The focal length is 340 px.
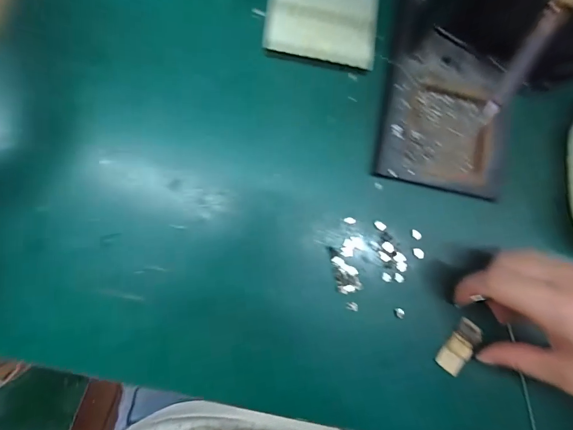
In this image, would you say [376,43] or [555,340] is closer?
[555,340]

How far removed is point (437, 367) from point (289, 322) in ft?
0.37

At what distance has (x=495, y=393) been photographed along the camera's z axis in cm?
26.4

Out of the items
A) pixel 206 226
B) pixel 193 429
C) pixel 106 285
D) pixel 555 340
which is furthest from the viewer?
pixel 193 429

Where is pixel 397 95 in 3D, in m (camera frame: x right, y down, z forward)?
(0.083, -0.090, 0.251)

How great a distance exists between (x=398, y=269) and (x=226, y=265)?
13.5 cm

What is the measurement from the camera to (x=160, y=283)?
267 millimetres

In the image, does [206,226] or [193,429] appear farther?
[193,429]

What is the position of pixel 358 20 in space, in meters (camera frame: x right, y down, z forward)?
(0.055, -0.150, 0.256)

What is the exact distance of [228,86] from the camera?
277 millimetres

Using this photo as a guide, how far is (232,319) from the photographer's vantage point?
0.27 meters

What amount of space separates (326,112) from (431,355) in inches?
7.79

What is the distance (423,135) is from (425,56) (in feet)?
0.20

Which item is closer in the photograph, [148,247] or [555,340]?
[555,340]

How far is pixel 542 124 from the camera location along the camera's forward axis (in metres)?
0.28

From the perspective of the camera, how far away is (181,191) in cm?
27.8

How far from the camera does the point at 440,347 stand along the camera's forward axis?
0.26 m

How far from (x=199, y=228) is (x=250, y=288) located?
64 mm

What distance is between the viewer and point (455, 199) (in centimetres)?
25.8

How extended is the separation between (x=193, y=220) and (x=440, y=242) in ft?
0.64

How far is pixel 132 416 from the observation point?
386 mm

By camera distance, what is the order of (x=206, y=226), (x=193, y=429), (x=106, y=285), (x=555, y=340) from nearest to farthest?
(x=555, y=340) < (x=106, y=285) < (x=206, y=226) < (x=193, y=429)

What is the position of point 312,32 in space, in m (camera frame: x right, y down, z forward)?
(0.019, -0.138, 0.251)
